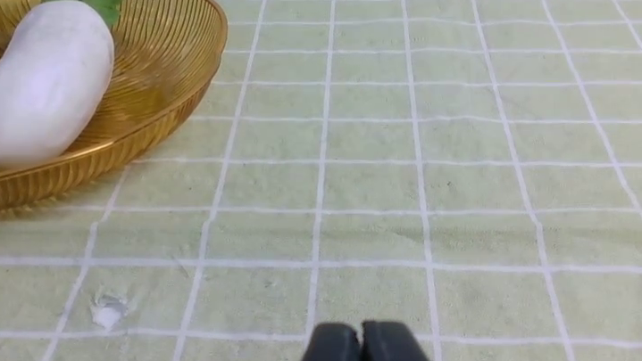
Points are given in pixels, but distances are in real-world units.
Euclidean distance pixel (523, 250) to pixel (584, 208): 0.045 meters
the amber plate at (174, 44) camera distance: 0.467 meters
depth at pixel (595, 290): 0.324 meters
